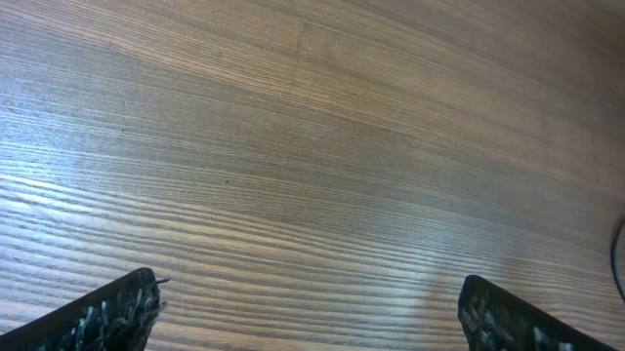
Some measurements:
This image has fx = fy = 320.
At what distance from the camera does the point at (300, 167) appear in centimetres? Use a full sentence.
Measured from the camera, the point at (300, 167) is 30.1 cm away.
So how far is the point at (292, 16) from the point at (236, 158) in centimetres? Use a full sentence.
The direct distance between the point at (292, 16) and the point at (236, 158) works out to 17.6 cm.
How much distance separates the camera from the point at (403, 265) in centimetres? Use a full sentence.
Looking through the camera, the point at (403, 265) is about 31.4 cm away.
